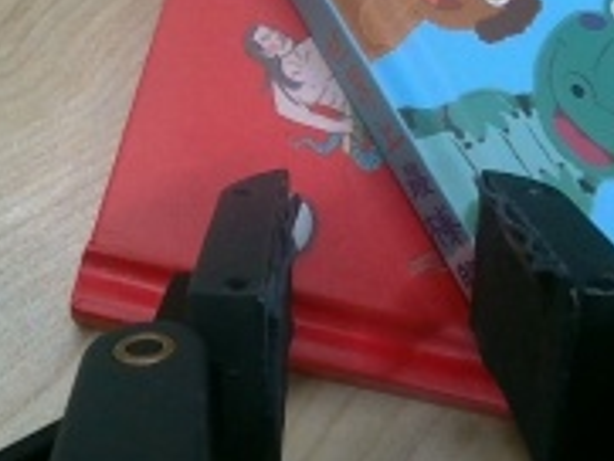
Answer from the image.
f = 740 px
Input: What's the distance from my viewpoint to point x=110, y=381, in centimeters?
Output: About 6.6 centimeters.
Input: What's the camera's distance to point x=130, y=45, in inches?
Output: I'd estimate 5.1 inches.
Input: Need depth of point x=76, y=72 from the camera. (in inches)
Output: Looks like 4.9 inches.
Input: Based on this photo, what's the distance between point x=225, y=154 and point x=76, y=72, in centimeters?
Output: It's about 3.2 centimeters.
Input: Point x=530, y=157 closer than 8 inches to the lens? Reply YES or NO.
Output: YES
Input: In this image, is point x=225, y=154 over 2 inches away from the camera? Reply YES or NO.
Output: YES
